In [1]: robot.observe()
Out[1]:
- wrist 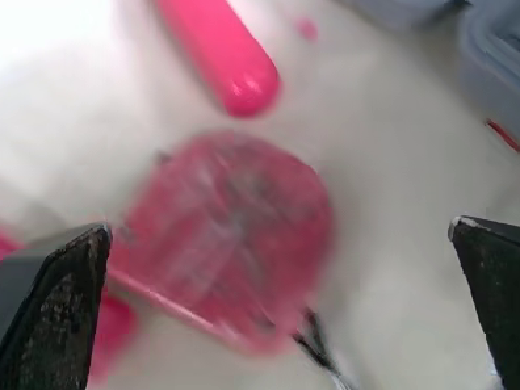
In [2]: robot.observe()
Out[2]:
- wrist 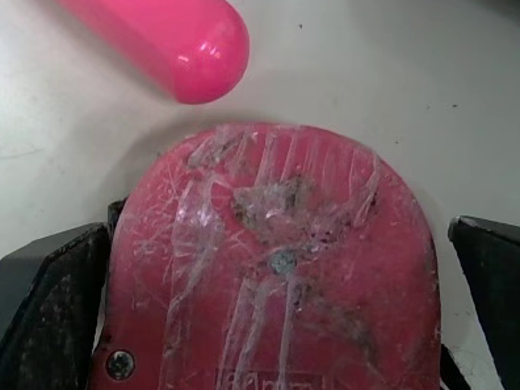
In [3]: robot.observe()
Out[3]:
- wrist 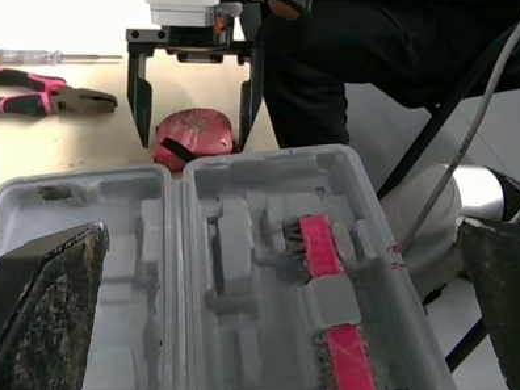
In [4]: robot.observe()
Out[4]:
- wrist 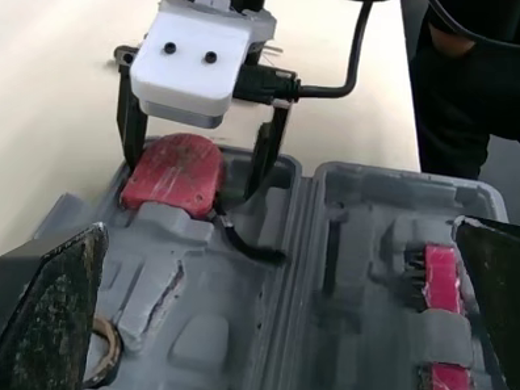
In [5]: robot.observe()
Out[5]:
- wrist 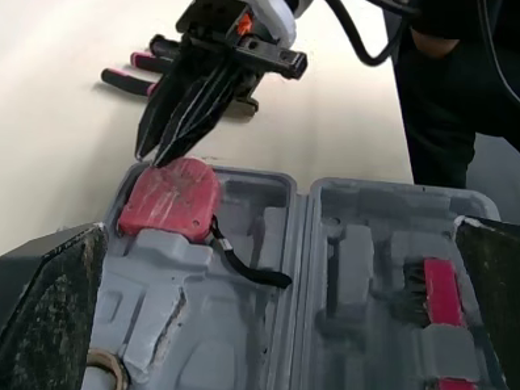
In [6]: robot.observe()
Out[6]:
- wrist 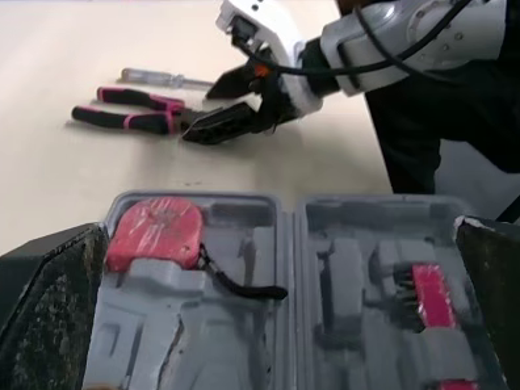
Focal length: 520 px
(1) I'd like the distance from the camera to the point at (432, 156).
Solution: 96.3 cm
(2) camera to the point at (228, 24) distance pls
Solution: 38.3 cm
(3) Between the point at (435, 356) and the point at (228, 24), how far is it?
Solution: 26.3 cm
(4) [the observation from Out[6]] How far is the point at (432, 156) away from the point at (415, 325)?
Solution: 73.4 cm
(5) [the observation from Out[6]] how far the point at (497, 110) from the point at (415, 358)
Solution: 70.8 cm
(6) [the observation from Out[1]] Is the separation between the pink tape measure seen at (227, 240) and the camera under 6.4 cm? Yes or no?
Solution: no
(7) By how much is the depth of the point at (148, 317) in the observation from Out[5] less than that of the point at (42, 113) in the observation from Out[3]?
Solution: 14.7 cm
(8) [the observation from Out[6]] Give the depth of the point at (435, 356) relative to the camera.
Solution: 25.9 cm
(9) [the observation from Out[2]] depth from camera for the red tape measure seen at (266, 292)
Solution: 8.3 cm
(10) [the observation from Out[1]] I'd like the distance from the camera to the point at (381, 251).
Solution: 15.0 cm
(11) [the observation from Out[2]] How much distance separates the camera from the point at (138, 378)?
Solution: 7.9 cm
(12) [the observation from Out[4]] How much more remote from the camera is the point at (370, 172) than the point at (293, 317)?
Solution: 8.3 cm
